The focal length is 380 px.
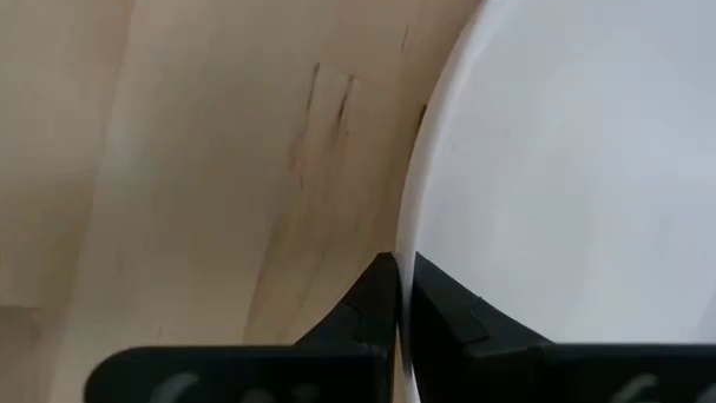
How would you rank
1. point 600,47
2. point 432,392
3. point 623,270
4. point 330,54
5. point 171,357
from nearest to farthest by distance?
1. point 171,357
2. point 432,392
3. point 330,54
4. point 600,47
5. point 623,270

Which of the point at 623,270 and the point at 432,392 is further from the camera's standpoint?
the point at 623,270

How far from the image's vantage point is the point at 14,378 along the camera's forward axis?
9.0 centimetres

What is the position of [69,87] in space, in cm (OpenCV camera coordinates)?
(-6.3, -2.5, 8.3)

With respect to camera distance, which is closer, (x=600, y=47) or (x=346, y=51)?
(x=346, y=51)

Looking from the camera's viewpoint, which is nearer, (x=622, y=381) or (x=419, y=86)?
(x=622, y=381)

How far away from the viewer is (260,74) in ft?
0.321

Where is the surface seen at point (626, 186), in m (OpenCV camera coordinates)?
(0.105, -0.006, 0.147)

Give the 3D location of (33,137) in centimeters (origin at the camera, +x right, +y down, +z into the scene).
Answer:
(-7.0, -1.4, 8.2)

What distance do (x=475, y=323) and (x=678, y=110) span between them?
0.147 m

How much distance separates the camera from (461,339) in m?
0.060

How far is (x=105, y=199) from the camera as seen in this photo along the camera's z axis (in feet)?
0.296

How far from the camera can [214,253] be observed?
10.3 cm

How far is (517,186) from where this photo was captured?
0.424 feet

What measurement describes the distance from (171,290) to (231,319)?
0.019 meters

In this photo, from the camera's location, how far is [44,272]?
0.088 metres

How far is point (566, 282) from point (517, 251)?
30mm

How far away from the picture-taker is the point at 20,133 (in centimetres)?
8.1

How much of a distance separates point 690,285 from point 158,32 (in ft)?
0.744

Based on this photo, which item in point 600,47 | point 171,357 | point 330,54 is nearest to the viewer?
point 171,357

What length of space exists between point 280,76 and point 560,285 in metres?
0.126

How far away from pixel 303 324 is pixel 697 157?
172mm

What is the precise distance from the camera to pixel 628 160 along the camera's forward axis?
0.476ft
